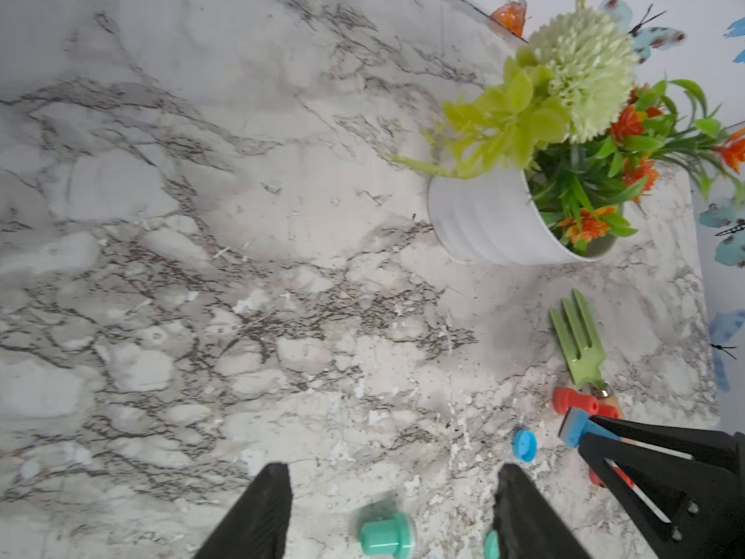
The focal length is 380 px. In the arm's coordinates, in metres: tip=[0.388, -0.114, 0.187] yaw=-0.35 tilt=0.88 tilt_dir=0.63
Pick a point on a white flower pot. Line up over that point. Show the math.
White flower pot: pixel (483, 213)
Where the gripper would land: (234, 407)
Error right in the image ~ 0.141 m
Error up in the image ~ 0.119 m
Image right, in the arm's axes = (cos(yaw), sin(yaw)) = (cos(-0.35), sin(-0.35)) = (0.939, -0.343)
Image up, in the arm's axes = (-sin(yaw), cos(yaw)) = (0.343, 0.939)
Move = error right * image right + error up * image up = 0.141 * (0.939, -0.343) + 0.119 * (0.343, 0.939) = (0.173, 0.063) m
Target = tip + move = (0.388, -0.114) + (0.173, 0.063) = (0.561, -0.051) m
Length of the move = sqrt(0.173**2 + 0.063**2) = 0.184 m
Lined up before the move (within 0.02 m)? 0.184 >= 0.02, so no
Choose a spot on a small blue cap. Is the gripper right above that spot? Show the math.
Small blue cap: pixel (525, 445)
Where the gripper would land: (234, 407)
Error right in the image ~ 0.267 m
Error up in the image ~ -0.051 m
Image right, in the arm's axes = (cos(yaw), sin(yaw)) = (cos(-0.35), sin(-0.35)) = (0.939, -0.343)
Image up, in the arm's axes = (-sin(yaw), cos(yaw)) = (0.343, 0.939)
Move = error right * image right + error up * image up = 0.267 * (0.939, -0.343) + (-0.051) * (0.343, 0.939) = (0.233, -0.139) m
Target = tip + move = (0.388, -0.114) + (0.233, -0.139) = (0.621, -0.253) m
Length of the move = sqrt(0.233**2 + (-0.139)**2) = 0.271 m
Lined up (within 0.02 m)? 0.271 >= 0.02, so no
